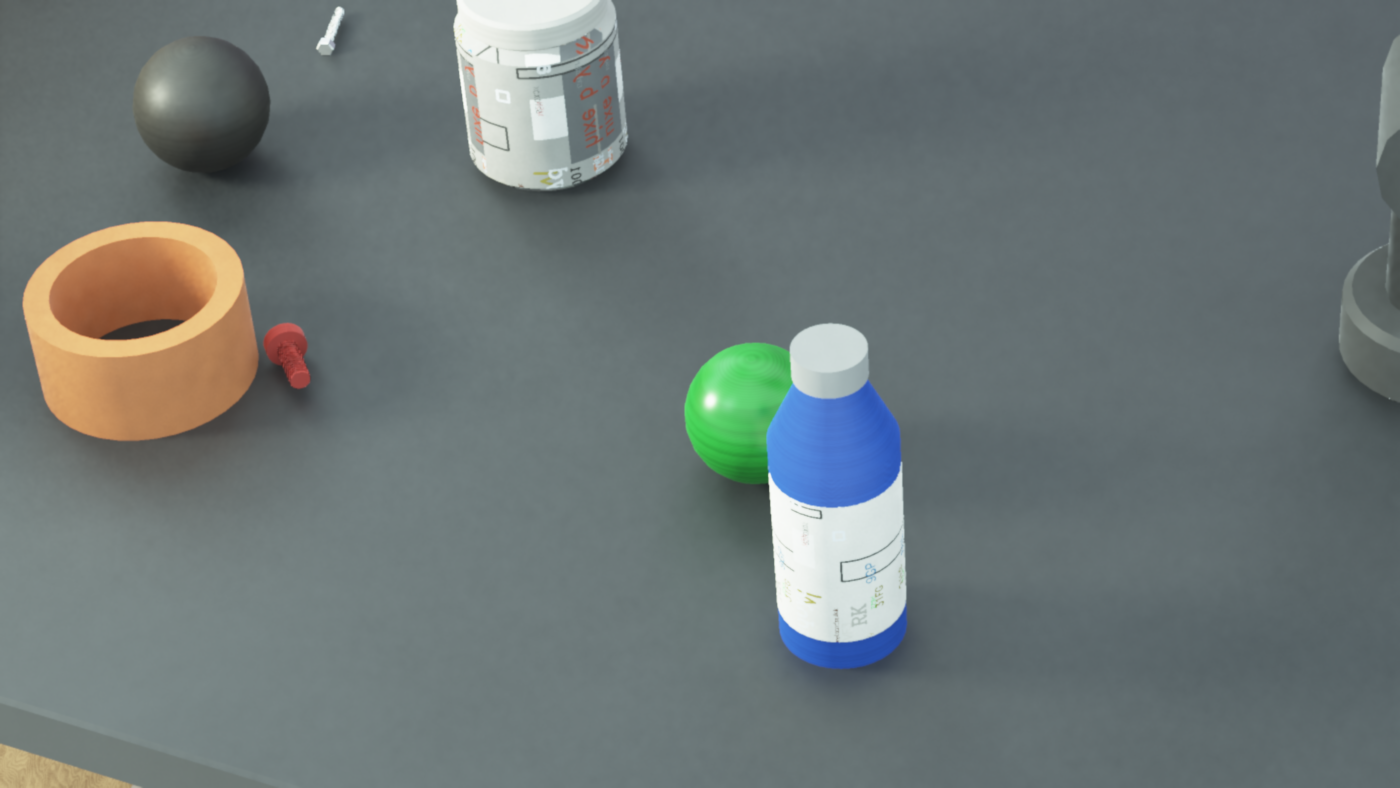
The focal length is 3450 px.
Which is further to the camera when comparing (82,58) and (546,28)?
(82,58)

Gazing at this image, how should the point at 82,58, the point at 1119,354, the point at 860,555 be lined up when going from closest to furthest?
the point at 860,555 < the point at 1119,354 < the point at 82,58

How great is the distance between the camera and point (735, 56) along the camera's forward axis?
68.85 inches

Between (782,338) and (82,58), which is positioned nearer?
(782,338)

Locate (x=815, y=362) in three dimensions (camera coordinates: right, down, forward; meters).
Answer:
(0.044, -0.012, 1.323)

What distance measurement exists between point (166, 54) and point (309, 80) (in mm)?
108

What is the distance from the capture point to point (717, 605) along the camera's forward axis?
143.6cm

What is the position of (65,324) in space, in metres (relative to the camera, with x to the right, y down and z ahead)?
(-0.290, -0.032, 1.576)

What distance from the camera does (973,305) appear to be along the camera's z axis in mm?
1580

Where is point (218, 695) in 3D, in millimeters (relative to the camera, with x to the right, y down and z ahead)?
(-197, 123, 1414)

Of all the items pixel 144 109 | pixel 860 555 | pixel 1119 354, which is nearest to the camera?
pixel 860 555

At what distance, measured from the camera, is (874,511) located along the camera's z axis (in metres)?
1.354

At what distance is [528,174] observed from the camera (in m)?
1.657

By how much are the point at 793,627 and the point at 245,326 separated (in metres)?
0.314

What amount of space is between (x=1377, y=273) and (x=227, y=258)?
515 millimetres

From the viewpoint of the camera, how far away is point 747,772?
136.1 cm

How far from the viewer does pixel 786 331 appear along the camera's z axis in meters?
1.574

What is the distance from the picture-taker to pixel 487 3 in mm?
1624

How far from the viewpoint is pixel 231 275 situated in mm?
1554

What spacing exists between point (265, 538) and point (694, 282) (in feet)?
0.813

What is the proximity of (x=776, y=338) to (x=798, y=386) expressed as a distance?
241 millimetres

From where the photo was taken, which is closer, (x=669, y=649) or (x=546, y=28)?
(x=669, y=649)

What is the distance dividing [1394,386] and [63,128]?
2.228 feet
